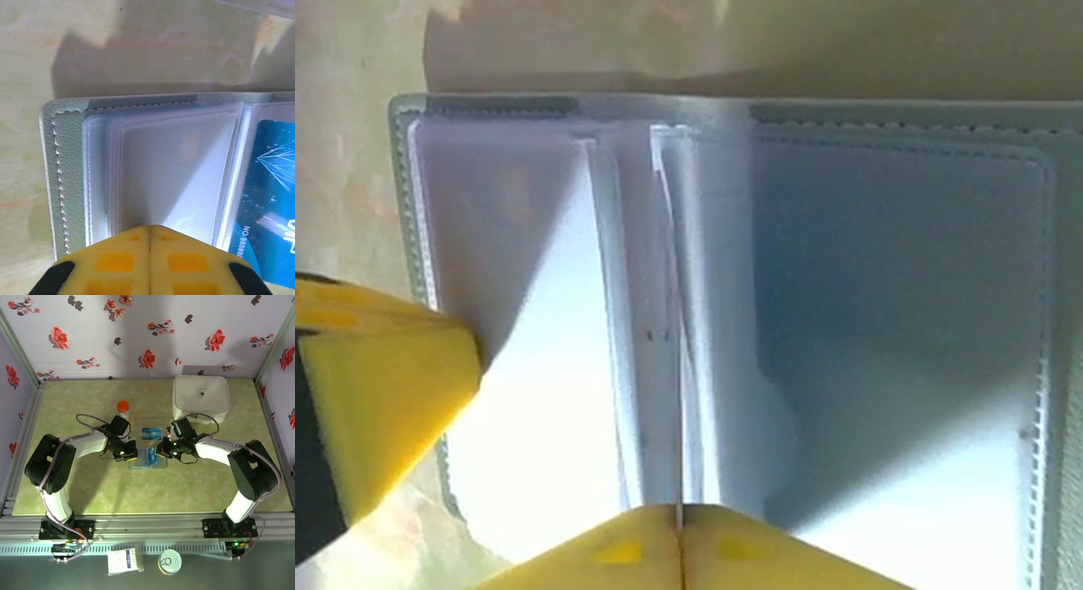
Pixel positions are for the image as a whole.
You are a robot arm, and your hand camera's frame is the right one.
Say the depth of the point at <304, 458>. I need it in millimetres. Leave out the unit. 141
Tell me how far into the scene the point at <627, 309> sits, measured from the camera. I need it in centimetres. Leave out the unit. 14.4
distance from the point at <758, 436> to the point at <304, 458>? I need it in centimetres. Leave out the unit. 7.6
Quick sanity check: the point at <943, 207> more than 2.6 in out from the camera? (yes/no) Yes
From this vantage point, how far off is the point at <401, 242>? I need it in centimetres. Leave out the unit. 20.9
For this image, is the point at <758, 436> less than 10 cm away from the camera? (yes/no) No
